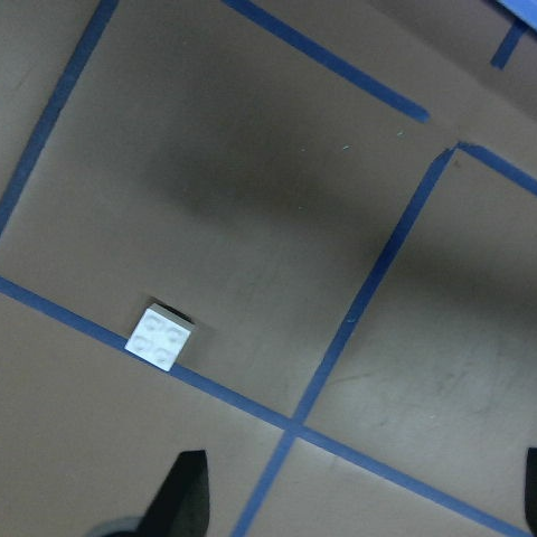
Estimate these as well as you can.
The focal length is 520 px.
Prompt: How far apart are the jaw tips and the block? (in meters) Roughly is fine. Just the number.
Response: 0.22

